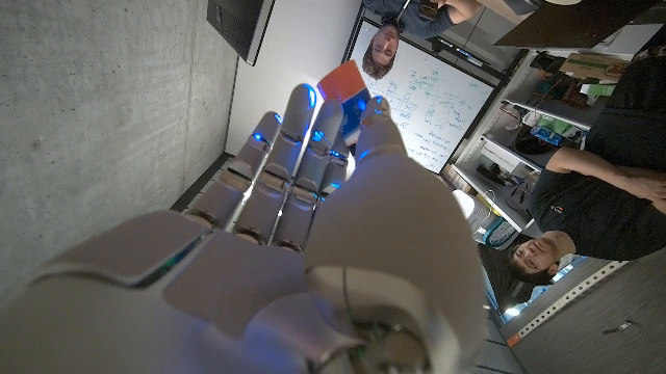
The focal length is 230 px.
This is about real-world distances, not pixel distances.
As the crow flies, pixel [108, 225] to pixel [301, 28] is 183 centimeters.
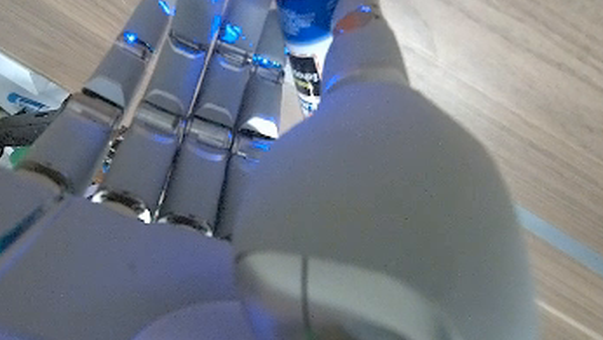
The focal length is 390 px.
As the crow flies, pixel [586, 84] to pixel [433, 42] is 7 centimeters.
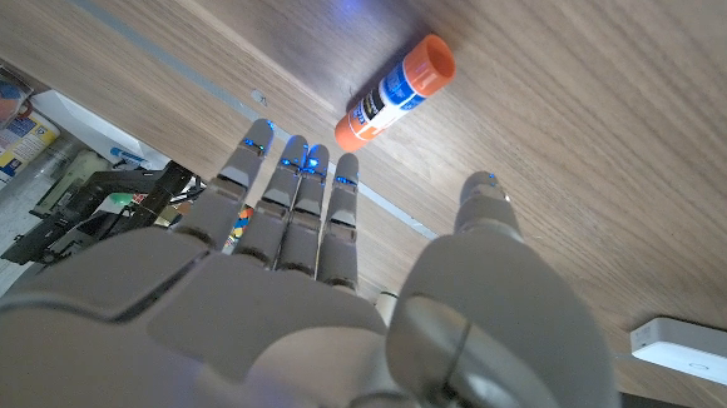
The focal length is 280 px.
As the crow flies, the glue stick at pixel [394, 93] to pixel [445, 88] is 4 centimeters.
